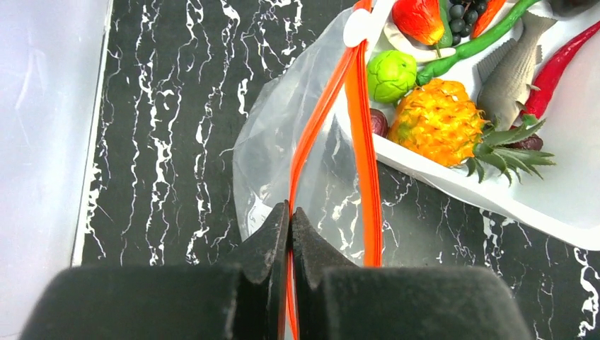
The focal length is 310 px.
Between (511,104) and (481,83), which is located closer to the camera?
(511,104)

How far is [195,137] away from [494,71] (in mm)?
433

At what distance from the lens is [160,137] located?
17.17 inches

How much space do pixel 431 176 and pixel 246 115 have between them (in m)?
0.262

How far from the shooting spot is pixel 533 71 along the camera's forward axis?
1.401 feet

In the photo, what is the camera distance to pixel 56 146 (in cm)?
40.7

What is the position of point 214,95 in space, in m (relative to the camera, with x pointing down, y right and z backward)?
(-0.112, -0.115, -0.442)

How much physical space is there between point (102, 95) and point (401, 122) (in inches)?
16.38

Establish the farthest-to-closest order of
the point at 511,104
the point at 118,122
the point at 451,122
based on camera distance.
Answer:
the point at 118,122
the point at 511,104
the point at 451,122

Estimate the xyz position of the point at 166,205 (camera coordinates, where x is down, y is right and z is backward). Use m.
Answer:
(0.045, -0.180, -0.429)

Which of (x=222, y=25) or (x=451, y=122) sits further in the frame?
(x=222, y=25)

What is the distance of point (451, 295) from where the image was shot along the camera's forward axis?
1.27 inches

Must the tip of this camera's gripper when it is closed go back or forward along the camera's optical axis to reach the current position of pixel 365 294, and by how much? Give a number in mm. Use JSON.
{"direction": "back", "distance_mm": 117}

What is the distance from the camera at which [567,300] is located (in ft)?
1.410

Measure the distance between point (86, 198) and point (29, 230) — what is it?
72 mm

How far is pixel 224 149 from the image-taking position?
1.432 ft

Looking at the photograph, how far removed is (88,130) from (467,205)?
554 millimetres

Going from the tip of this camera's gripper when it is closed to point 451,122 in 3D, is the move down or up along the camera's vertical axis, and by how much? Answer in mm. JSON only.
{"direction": "up", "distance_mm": 76}

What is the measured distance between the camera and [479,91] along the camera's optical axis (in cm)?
43.1

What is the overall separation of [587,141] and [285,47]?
0.416 meters

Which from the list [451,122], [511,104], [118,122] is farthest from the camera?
[118,122]

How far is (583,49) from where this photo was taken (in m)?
0.423

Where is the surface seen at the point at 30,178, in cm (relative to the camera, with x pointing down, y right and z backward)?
(0.6, -32.4, -37.0)

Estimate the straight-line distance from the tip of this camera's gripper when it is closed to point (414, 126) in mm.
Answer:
261

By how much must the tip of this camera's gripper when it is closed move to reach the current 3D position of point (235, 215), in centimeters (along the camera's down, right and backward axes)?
(4.1, -8.1, -28.1)

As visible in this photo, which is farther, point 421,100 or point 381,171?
point 381,171

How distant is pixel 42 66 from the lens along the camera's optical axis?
37.3 centimetres
